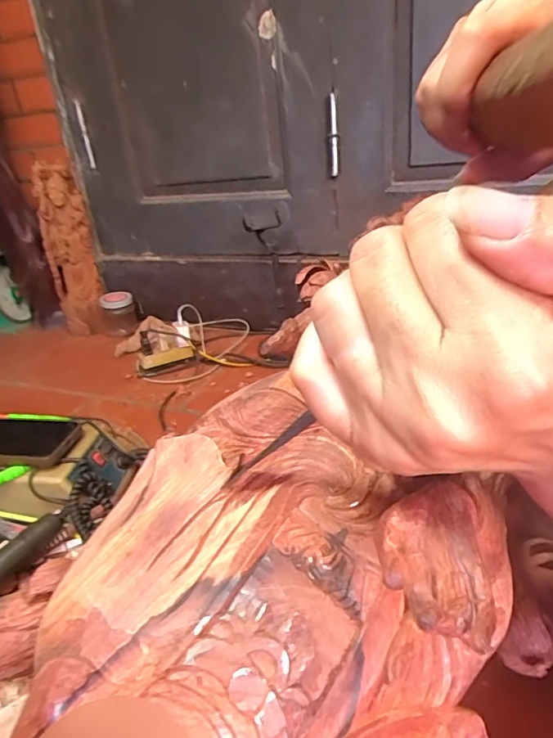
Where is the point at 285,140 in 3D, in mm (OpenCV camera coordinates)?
(16, -423, 900)

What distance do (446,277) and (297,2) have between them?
907mm

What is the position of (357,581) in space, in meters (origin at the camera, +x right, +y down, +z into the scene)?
(0.028, 0.074, 0.169)

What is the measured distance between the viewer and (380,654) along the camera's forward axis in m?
0.16

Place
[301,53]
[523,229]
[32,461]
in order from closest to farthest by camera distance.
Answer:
1. [523,229]
2. [32,461]
3. [301,53]

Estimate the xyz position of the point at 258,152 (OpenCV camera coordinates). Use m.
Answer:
(-0.036, -0.422, 0.948)

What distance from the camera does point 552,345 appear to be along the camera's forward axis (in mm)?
102

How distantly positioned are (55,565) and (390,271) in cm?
18.2

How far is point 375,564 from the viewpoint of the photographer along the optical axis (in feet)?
0.57

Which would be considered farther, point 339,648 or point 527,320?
point 339,648

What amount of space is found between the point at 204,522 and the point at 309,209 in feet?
2.79

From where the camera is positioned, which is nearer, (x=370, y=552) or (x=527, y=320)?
(x=527, y=320)

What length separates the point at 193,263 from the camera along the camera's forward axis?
105.8 centimetres

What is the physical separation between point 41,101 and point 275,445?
1066mm

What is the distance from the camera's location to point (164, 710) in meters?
0.14

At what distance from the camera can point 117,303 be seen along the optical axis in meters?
1.06

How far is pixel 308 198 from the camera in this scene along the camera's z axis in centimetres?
93.5

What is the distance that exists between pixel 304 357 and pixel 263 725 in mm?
108

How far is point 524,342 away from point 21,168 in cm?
119.2

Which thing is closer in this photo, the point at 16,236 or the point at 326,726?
the point at 326,726

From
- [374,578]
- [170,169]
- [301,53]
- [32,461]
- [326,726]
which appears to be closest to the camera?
[326,726]

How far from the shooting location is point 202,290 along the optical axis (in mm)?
1073

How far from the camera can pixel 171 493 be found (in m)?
0.19
